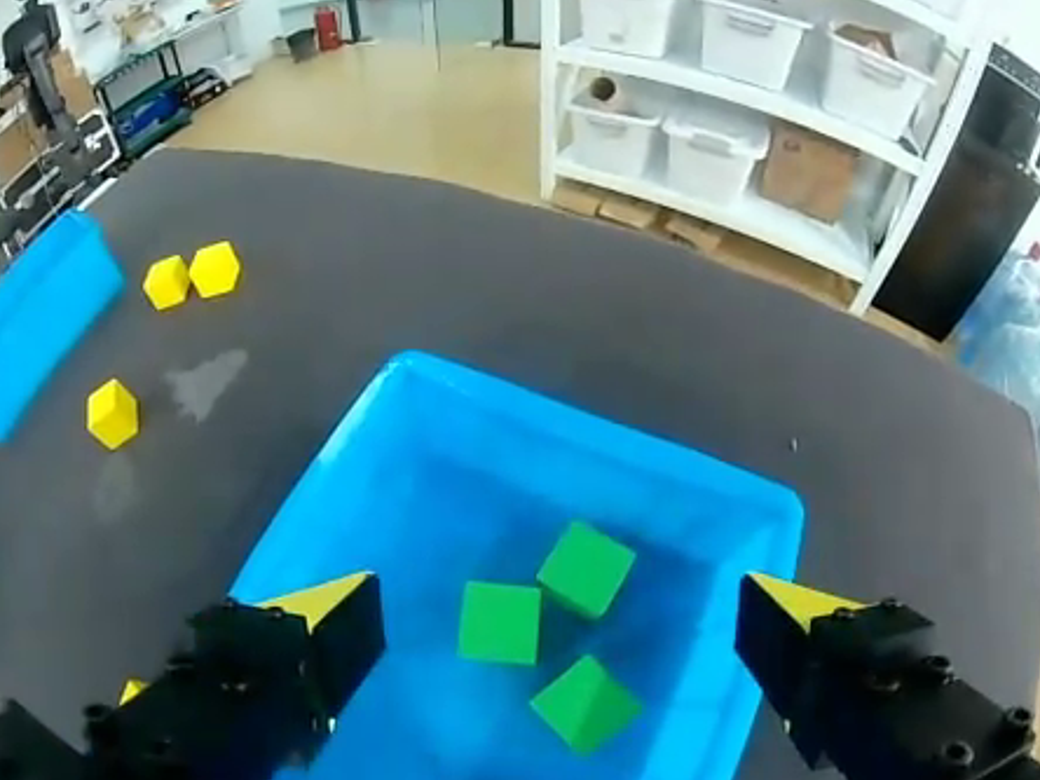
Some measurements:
Q1. In pixel coordinates where y counts downward from the top row, which of the green cube at pixel (586, 570) or the yellow cube at pixel (216, 265) has the larger y value?
(A) the green cube (B) the yellow cube
A1. A

Q2. The arm nudges the yellow cube at pixel (216, 265) directly toward the green cube at pixel (586, 570). In which image direction does the yellow cube at pixel (216, 265) move, right or left?
(A) left (B) right
A2. B

Q3. Does reaching the green cube at pixel (586, 570) with the camera take a longer move than reaching the yellow cube at pixel (216, 265)?
(A) no (B) yes
A3. A

Q4. If the green cube at pixel (586, 570) and the yellow cube at pixel (216, 265) swapped places, would the green cube at pixel (586, 570) look bigger to the camera afterward?
(A) yes (B) no
A4. B

Q5. In a horizontally flipped copy of this photo, is the green cube at pixel (586, 570) to the left or right of the yellow cube at pixel (216, 265)?
(A) left (B) right
A5. A

